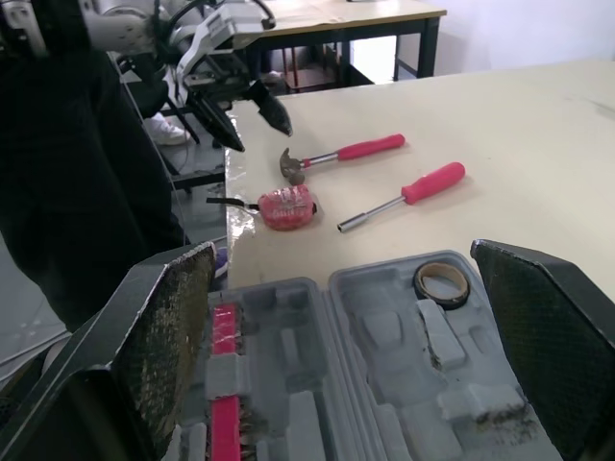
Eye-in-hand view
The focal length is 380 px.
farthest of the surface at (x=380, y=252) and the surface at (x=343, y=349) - the surface at (x=380, y=252)
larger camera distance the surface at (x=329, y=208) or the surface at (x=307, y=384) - the surface at (x=329, y=208)
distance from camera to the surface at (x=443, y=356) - 10 inches
